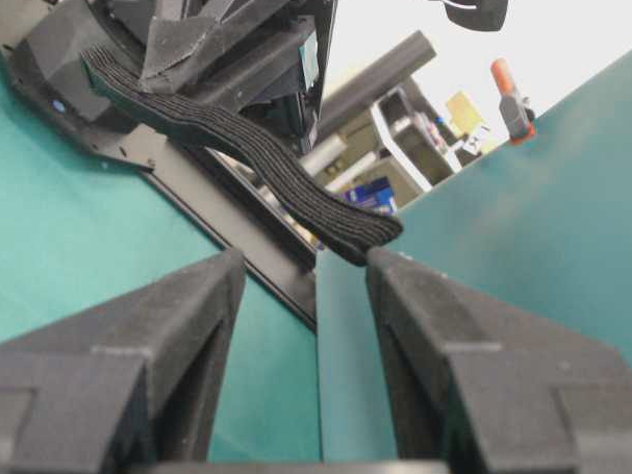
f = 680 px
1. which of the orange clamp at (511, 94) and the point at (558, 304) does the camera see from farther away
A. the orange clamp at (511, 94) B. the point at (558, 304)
A
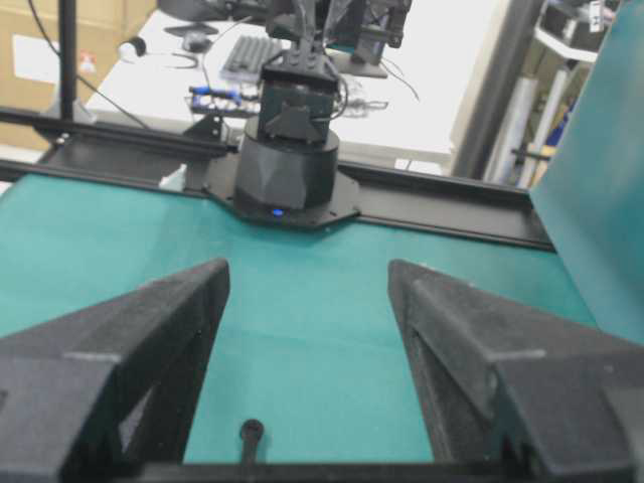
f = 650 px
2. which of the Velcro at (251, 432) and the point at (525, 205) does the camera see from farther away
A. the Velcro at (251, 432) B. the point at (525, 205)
B
